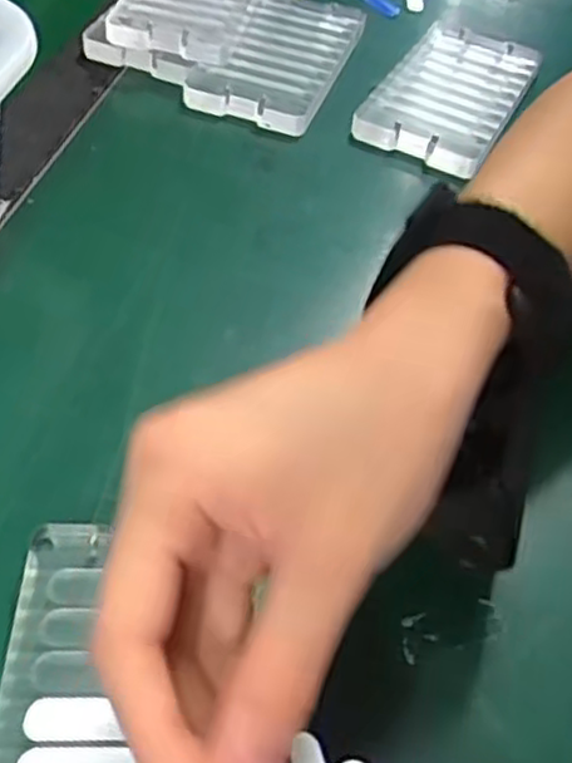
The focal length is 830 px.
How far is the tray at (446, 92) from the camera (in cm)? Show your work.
Edge pixels: (510, 41), (428, 168)
Actual size ≈ 8.0 cm
Apparent size = √((510 − 428)² + (168 − 41)²) = 151 px
Distance from the camera = focal length × actual size / apparent size = 830 × 8.0 / 151 = 44.0 cm
